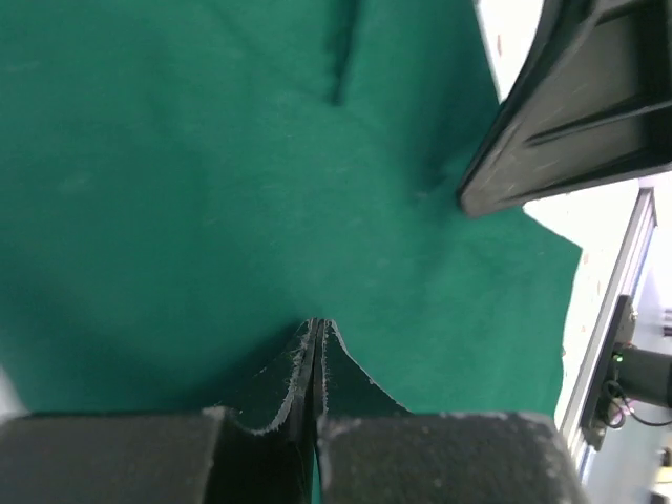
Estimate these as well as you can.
Between the spot at (234,177) and the spot at (404,47), the lens is nearest to the spot at (234,177).
Of the spot at (260,301) and the spot at (61,83), the one in front from the camera's view is the spot at (61,83).
The depth at the spot at (225,301) is 14.3 cm.
The distance from the camera to the spot at (373,264) comes out to 18.4 cm.
As far as I can tell, the spot at (382,133) is 18.8 cm from the camera.
Going straight from the spot at (260,301) to the spot at (61,83) covers 9.0 cm.
